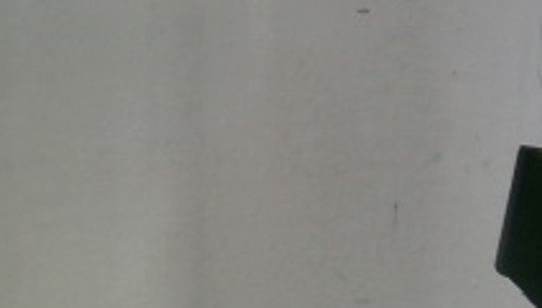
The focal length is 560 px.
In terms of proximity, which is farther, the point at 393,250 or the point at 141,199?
the point at 393,250

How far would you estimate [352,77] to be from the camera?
23.9cm

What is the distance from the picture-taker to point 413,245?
256 mm

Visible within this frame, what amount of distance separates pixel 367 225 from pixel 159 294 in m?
0.095

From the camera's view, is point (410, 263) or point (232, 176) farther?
point (410, 263)

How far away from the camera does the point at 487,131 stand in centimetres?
25.3

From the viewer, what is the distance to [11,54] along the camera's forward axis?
21.1 cm

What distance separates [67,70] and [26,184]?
5.2 cm

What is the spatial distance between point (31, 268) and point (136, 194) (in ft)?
0.184

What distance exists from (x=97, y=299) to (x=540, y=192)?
191 millimetres

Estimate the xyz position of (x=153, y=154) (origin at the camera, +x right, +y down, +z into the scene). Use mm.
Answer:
(-49, 0, 229)

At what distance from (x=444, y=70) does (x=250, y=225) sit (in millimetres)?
104

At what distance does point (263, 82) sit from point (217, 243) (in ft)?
0.234

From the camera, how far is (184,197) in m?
0.234

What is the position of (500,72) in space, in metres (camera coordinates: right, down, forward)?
(0.094, -0.035, 0.250)

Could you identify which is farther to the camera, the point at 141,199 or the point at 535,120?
the point at 535,120

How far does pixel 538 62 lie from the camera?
252 millimetres

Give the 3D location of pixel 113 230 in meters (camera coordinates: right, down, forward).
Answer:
(-0.068, 0.033, 0.231)

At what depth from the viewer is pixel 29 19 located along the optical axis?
21.0 centimetres

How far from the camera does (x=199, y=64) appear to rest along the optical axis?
0.742 feet

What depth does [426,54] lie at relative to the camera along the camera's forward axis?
0.243 m
